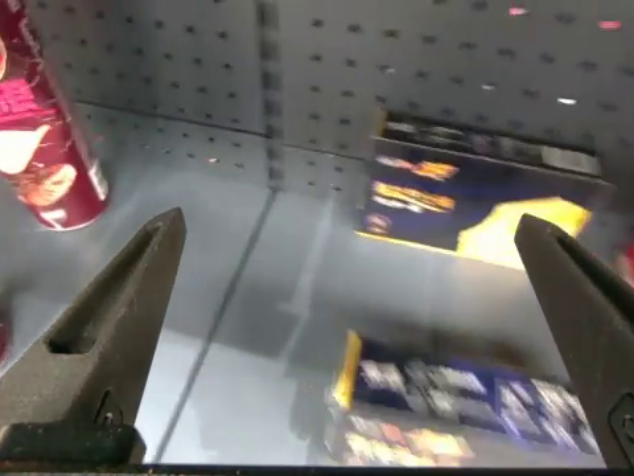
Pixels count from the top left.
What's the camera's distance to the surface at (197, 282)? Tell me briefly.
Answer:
34.6 cm or so.
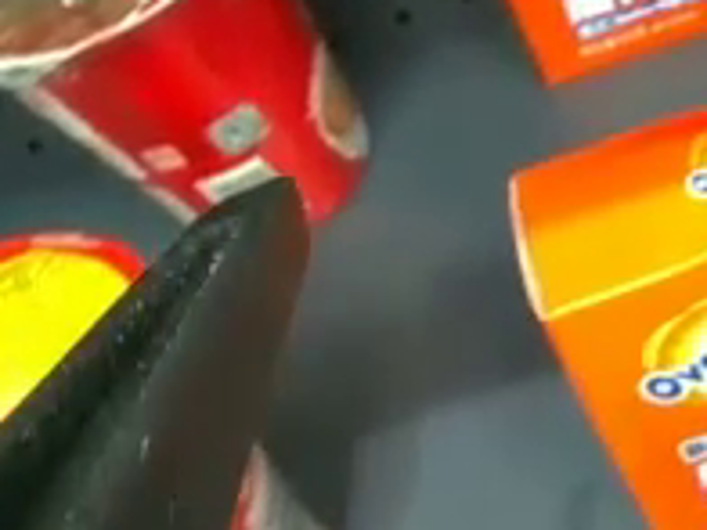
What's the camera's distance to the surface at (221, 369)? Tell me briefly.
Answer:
10.8 cm or so.
